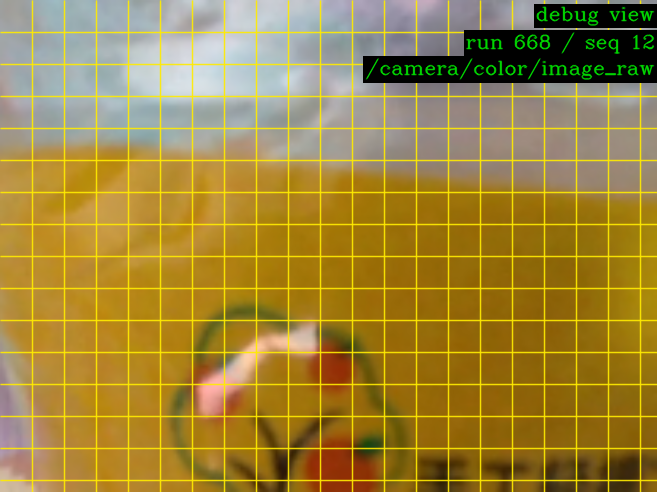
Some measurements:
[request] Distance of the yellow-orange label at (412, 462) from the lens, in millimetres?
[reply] 35mm
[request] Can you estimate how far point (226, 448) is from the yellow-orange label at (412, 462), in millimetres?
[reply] 9mm
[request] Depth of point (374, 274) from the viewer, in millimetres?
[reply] 36mm
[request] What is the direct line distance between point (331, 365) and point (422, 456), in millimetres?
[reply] 6mm
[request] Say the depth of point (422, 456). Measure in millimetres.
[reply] 35mm
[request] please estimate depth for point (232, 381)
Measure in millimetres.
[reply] 36mm
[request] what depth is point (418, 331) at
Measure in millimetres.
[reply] 36mm
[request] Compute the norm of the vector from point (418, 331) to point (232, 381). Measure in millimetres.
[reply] 9mm
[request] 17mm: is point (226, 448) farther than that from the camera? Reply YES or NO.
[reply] YES
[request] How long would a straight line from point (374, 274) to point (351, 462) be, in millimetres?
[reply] 9mm
